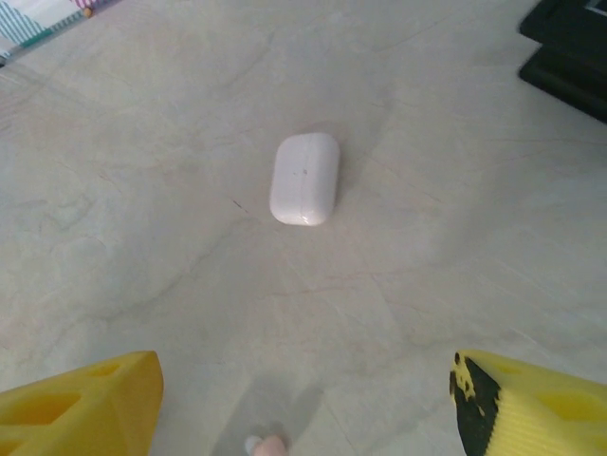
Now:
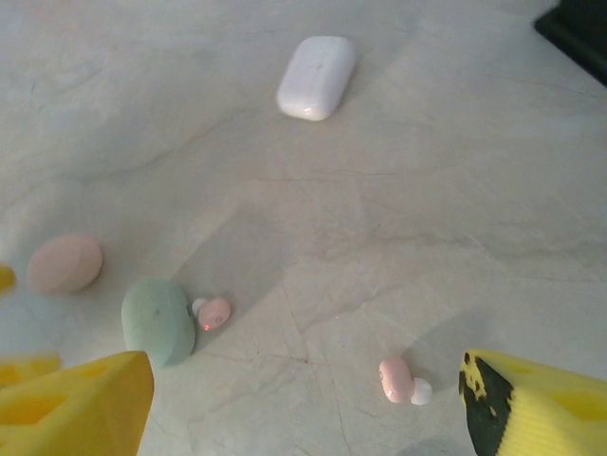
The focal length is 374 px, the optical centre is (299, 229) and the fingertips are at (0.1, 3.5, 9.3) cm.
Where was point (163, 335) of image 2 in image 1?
out of view
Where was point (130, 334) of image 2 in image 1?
out of view
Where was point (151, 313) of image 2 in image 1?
out of view
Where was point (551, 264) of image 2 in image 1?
out of view
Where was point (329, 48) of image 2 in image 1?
[310, 149]
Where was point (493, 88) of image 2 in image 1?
[495, 154]
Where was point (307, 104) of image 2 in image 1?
[303, 211]
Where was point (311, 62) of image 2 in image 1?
[295, 167]
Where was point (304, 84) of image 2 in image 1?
[295, 191]
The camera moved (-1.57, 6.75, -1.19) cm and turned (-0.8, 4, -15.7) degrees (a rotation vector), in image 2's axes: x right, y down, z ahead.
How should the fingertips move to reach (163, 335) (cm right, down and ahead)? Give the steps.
In image 1: out of view, so can't triangulate
Depth ≈ 23.1 cm
Right of the camera = (x − centre x) × depth / focal length = (163 − 299) × 23.1 / 374 = -8.4 cm
Down from the camera = (y − centre y) × depth / focal length = (335 − 229) × 23.1 / 374 = 6.5 cm
Offset = (right, down, depth) − fingertips = (-8.4, 6.5, 23.1) − (0.1, 3.5, 9.3) = (-8.5, 3.0, 13.8) cm
Between the fingers? no
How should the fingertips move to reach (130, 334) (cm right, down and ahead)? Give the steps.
In image 1: out of view, so can't triangulate
Depth ≈ 23.5 cm
Right of the camera = (x − centre x) × depth / focal length = (130 − 299) × 23.5 / 374 = -10.6 cm
Down from the camera = (y − centre y) × depth / focal length = (334 − 229) × 23.5 / 374 = 6.6 cm
Offset = (right, down, depth) − fingertips = (-10.6, 6.6, 23.5) − (0.1, 3.5, 9.3) = (-10.7, 3.1, 14.2) cm
Between the fingers? no
